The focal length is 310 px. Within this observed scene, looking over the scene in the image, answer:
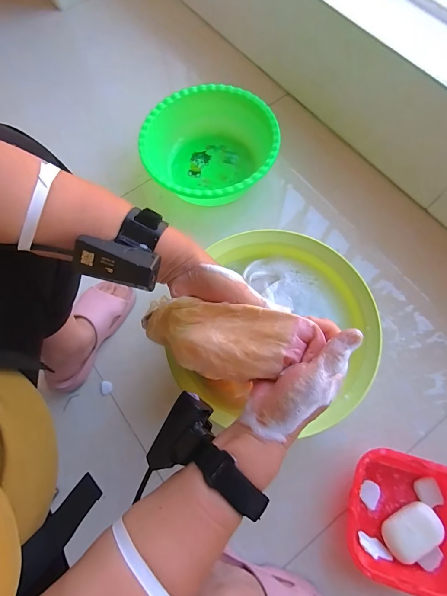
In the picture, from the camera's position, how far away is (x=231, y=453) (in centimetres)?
26.3

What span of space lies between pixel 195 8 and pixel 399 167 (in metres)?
0.816

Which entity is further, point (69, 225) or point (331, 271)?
point (331, 271)

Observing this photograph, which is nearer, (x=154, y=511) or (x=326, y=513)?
(x=154, y=511)

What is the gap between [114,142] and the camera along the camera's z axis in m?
1.374

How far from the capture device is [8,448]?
27.3 centimetres

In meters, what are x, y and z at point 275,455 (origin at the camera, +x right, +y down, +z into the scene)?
(0.043, 0.132, 0.261)

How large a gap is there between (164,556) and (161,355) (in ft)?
1.493

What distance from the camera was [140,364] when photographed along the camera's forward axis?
2.158ft

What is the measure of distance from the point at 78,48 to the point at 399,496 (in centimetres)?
163.5

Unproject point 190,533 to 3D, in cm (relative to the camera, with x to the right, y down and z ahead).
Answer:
(-2.4, 17.5, 23.2)

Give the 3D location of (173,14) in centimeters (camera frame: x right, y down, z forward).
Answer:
(-16.5, -93.9, 103.1)

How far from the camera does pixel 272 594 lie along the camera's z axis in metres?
0.477

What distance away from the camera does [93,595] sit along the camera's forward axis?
21.4cm

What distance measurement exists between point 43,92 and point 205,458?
155.9 centimetres

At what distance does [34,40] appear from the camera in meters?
1.131

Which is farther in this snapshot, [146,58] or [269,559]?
[146,58]

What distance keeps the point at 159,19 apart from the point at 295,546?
149.4 cm

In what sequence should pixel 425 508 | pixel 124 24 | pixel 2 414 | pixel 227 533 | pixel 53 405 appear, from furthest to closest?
pixel 124 24 → pixel 53 405 → pixel 425 508 → pixel 2 414 → pixel 227 533

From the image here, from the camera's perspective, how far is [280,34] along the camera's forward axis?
0.777m

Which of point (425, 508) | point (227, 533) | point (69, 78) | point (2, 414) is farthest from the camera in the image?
point (69, 78)

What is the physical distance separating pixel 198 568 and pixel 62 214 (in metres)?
0.296

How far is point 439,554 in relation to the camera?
509 mm
